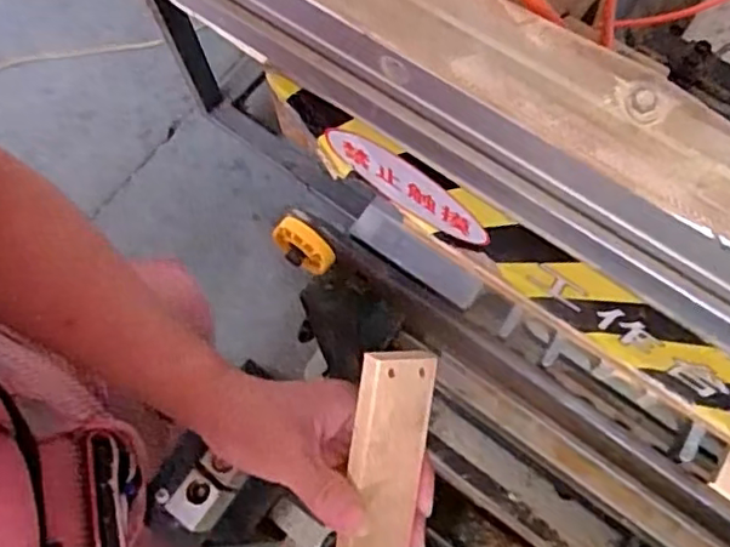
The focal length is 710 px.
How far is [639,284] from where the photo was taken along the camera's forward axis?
30.1cm

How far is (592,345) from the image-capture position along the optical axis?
38.1 centimetres

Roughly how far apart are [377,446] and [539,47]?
225 millimetres

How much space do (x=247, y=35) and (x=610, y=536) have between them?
2.323ft

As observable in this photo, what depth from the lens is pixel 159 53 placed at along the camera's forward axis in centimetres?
157.0

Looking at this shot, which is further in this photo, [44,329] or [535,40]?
[44,329]

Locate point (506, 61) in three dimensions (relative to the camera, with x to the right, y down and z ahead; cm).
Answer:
(5.2, -7.9, 25.1)

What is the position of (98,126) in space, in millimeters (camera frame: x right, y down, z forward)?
(-573, -325, 1522)

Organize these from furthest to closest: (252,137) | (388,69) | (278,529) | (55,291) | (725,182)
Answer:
1. (252,137)
2. (278,529)
3. (55,291)
4. (388,69)
5. (725,182)

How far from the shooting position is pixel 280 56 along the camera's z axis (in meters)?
0.339

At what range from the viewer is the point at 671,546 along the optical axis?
572mm

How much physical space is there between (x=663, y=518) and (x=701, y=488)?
5.63 inches

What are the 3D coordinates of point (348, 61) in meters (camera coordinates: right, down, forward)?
(-0.007, -0.094, 0.301)

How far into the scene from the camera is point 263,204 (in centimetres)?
151.6

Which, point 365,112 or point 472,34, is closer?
point 472,34

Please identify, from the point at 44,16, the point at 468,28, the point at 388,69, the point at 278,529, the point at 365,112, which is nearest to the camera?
the point at 468,28

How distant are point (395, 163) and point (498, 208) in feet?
0.206

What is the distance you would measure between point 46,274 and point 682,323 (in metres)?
0.332

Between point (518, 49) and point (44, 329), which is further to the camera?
point (44, 329)

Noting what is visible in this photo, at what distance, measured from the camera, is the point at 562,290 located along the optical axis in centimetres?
35.6

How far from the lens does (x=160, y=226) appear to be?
152.8 cm

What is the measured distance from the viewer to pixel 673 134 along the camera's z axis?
0.238m

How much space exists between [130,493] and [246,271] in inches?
38.21
